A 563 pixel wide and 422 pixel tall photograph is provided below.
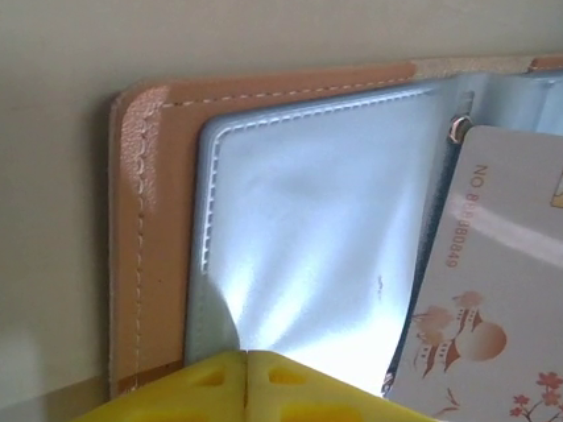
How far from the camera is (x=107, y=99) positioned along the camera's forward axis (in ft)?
0.205

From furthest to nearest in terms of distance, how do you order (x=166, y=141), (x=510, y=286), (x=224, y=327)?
(x=510, y=286)
(x=224, y=327)
(x=166, y=141)

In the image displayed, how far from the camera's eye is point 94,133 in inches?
2.49

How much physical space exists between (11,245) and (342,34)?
5.9 centimetres

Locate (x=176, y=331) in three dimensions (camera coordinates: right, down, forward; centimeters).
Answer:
(-1.7, 1.9, 8.2)

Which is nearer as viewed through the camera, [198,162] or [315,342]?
[198,162]

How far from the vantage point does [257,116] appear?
7.1cm

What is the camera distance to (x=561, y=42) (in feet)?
0.436

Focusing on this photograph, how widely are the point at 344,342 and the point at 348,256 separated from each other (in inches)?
0.95

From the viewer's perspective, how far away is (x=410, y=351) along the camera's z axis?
0.433ft

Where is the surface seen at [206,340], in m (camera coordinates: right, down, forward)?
(-0.012, 0.021, 0.085)

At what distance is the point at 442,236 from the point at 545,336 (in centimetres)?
3.9

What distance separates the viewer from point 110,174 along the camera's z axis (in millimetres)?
65

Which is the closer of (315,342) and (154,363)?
(154,363)

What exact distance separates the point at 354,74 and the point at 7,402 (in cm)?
7.2

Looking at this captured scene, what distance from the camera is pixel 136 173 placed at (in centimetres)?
6.5

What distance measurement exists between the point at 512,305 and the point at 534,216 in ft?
0.076

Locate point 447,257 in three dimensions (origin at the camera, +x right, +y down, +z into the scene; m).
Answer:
(0.036, 0.010, 0.117)

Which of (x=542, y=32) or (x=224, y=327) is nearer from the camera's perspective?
(x=224, y=327)

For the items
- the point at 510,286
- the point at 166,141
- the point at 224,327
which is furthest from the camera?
the point at 510,286

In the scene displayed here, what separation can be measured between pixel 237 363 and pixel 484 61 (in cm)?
7.4

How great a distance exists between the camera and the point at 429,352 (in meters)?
0.132

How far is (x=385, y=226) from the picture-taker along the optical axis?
0.329 feet
